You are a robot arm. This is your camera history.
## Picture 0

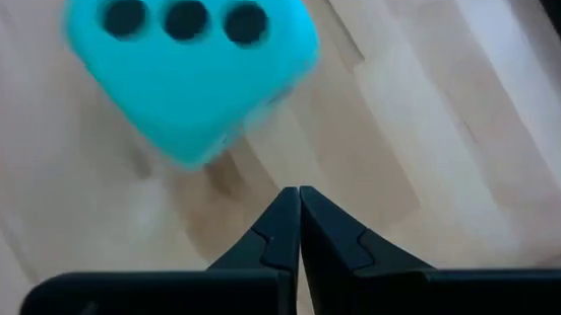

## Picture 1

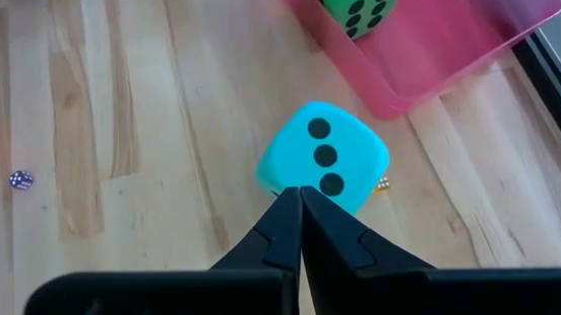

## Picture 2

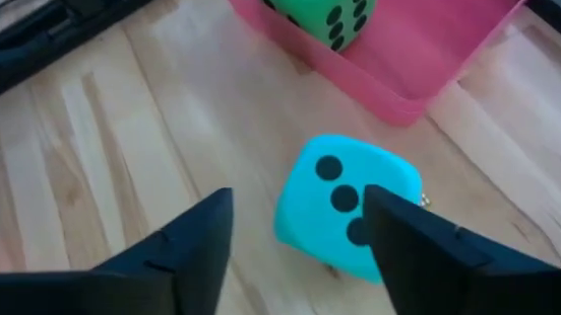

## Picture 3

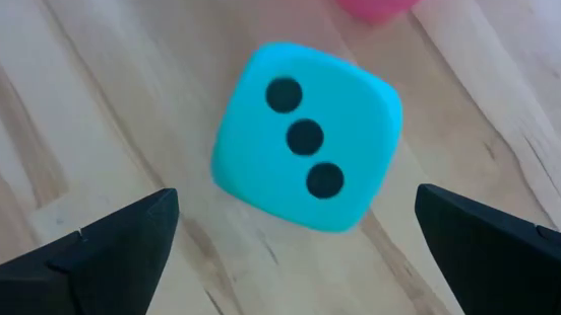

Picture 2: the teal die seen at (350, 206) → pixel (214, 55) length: 24cm
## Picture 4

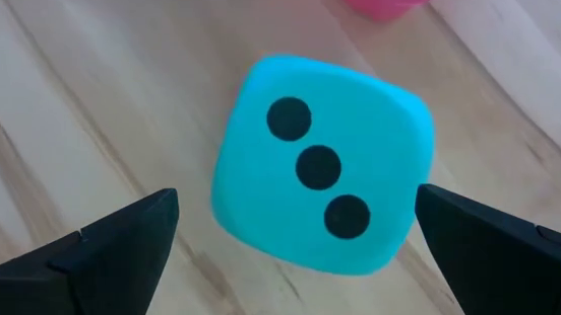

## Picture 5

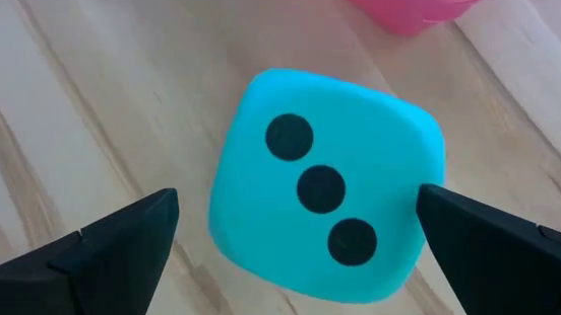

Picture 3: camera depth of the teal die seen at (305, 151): 15cm
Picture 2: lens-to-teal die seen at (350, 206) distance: 20cm
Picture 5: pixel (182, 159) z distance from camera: 21cm
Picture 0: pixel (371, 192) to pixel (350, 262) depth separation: 15cm
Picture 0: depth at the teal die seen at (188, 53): 12cm
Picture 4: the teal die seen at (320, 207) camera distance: 13cm
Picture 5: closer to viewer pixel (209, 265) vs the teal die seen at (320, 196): The teal die seen at (320, 196)
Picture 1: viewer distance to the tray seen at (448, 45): 36cm
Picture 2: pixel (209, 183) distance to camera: 31cm
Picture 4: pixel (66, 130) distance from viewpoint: 22cm
